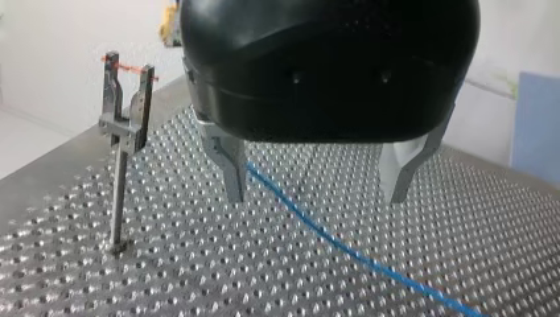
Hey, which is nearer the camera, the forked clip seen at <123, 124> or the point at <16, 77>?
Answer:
the forked clip seen at <123, 124>
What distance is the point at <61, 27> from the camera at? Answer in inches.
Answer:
about 55.1 inches
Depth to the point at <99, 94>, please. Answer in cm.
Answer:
about 150.1 centimeters
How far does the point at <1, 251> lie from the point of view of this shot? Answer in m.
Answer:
about 0.314 meters
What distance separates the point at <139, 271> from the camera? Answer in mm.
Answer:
about 333 millimeters
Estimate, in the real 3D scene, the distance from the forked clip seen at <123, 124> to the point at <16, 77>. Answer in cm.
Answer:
about 158.3 centimeters
